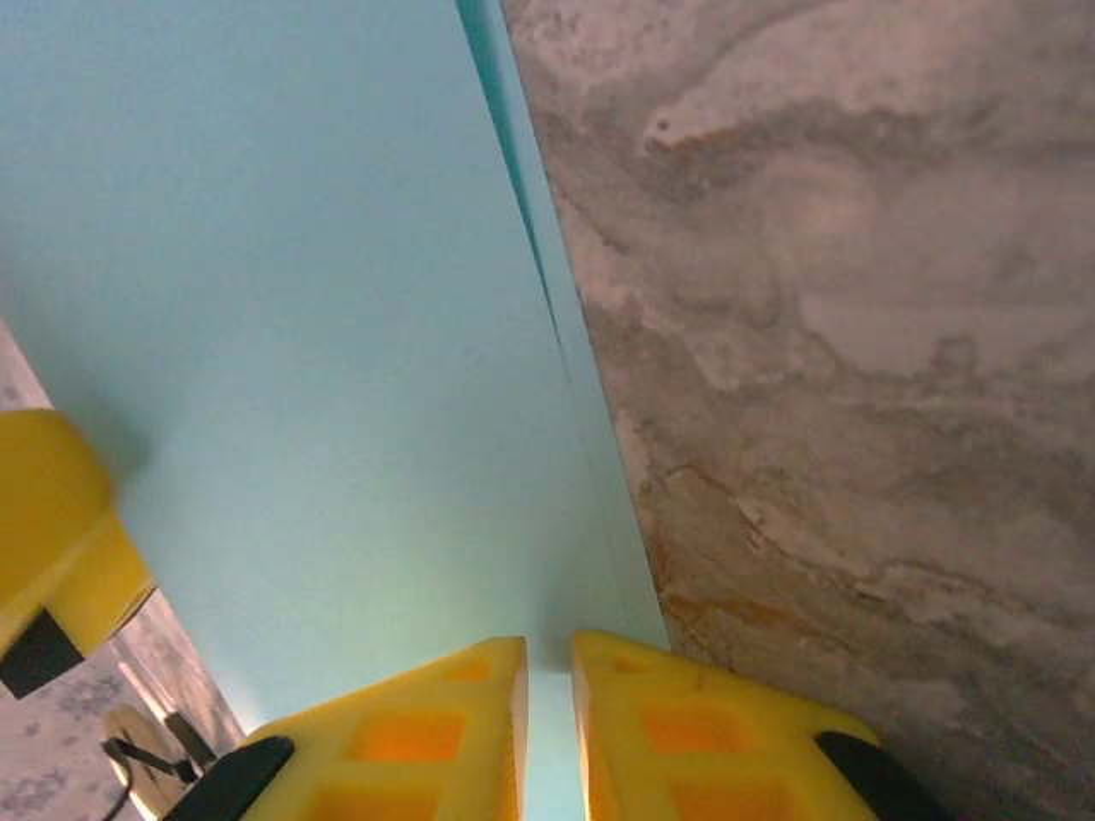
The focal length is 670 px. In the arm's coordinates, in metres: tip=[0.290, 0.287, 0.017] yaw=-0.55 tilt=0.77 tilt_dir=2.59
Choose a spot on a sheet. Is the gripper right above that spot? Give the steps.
Sheet: at (291, 342)
Going straight down, the gripper lands at: (561, 660)
Error right in the picture ≈ -0.047 m
Error up in the picture ≈ 0.040 m
Picture right, in the arm's axes = (cos(yaw), sin(yaw)) = (cos(-0.55), sin(-0.55)) = (0.853, -0.523)
Picture up, in the arm's axes = (-sin(yaw), cos(yaw)) = (0.523, 0.853)
Move = error right · picture right + error up · picture up = -0.047 · (0.853, -0.523) + 0.040 · (0.523, 0.853) = (-0.019, 0.059) m
Target = tip + move = (0.290, 0.287) + (-0.019, 0.059) = (0.271, 0.346) m
Length of the move = √((-0.019)² + 0.059²) = 0.062 m
Lined up (within 0.02 m)? 0.062 ≥ 0.02, so no
